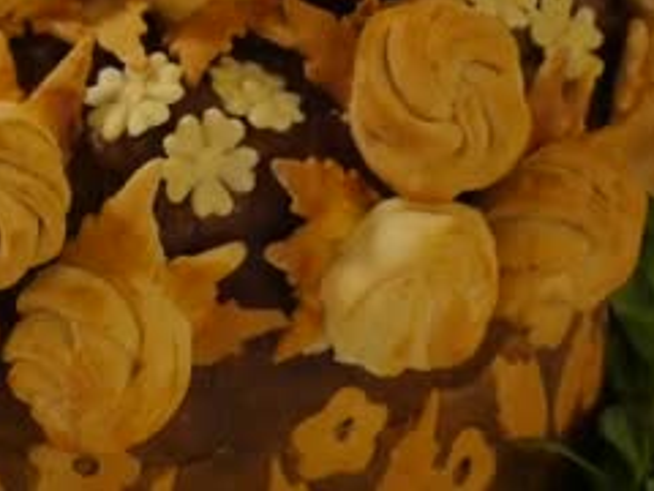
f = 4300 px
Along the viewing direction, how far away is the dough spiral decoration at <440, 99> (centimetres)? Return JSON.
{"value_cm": 97.8}
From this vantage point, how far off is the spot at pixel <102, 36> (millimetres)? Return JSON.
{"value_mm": 983}
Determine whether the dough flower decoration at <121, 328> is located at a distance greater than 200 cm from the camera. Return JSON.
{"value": false}
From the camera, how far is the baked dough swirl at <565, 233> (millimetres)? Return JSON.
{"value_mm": 1001}
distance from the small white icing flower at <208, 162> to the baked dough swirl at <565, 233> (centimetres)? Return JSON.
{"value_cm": 8.9}
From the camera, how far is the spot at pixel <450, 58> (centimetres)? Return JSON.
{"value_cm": 98.1}
